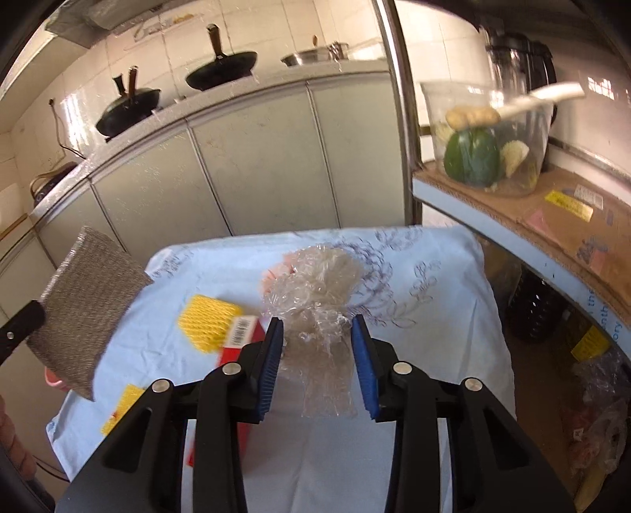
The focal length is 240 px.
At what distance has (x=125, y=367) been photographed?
21.9 centimetres

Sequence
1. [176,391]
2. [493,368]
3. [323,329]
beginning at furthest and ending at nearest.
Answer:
[493,368] > [323,329] > [176,391]

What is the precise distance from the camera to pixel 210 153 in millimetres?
658

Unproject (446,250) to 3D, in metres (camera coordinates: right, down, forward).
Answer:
(0.146, -0.010, 0.246)

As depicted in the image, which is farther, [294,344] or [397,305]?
[397,305]

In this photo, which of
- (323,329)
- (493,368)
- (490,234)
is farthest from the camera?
(490,234)

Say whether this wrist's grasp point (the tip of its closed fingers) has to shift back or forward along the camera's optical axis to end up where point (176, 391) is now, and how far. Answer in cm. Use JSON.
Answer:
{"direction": "back", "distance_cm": 6.5}

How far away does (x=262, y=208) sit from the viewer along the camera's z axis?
2.697 feet

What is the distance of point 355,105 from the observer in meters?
0.735

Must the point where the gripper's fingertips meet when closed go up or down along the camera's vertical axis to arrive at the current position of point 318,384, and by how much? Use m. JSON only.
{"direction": "down", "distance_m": 0.030}

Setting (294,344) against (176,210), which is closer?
(294,344)

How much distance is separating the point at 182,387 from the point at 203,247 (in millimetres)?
345

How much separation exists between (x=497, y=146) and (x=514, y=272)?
0.399 m

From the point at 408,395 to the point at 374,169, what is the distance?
0.949 metres

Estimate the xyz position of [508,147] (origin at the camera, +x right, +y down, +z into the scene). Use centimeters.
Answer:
(27.2, -15.9, 23.4)

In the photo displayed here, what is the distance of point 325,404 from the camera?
0.378 ft

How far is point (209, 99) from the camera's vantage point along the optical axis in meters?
0.556

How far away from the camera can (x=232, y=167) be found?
0.708 meters

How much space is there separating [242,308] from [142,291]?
0.727 feet

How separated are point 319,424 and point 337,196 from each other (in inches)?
33.08

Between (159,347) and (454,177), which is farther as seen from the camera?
(454,177)

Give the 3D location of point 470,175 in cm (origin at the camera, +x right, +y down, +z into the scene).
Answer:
(22.4, -12.2, 28.6)

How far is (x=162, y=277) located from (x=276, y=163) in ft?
1.812

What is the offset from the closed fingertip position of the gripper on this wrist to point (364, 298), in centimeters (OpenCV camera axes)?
(4.8, 0.3, 11.5)

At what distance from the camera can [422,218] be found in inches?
17.81

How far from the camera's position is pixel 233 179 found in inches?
28.76

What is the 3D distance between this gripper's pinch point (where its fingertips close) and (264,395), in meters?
0.060
